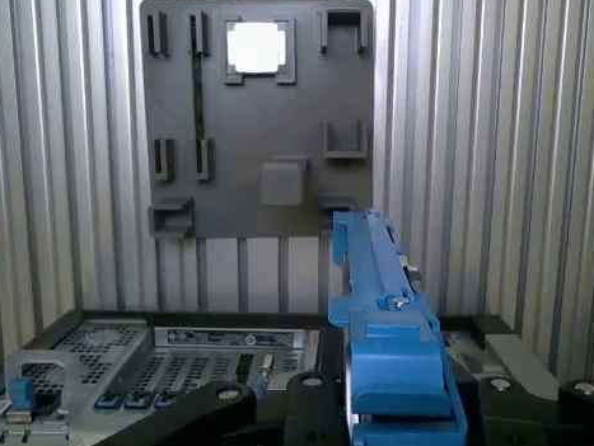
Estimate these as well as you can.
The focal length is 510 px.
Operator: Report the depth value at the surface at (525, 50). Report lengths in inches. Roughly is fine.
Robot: Approx. 18 inches.
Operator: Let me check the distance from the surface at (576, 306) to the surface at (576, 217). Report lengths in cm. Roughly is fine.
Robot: Approx. 9 centimetres.
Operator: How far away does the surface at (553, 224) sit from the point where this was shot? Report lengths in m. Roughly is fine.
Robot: Approx. 0.48 metres.
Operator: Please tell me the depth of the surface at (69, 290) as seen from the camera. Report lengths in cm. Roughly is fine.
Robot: Approx. 50 centimetres.
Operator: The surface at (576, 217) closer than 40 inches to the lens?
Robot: Yes.
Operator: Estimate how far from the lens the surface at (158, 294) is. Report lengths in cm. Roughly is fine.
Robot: Approx. 50 centimetres.
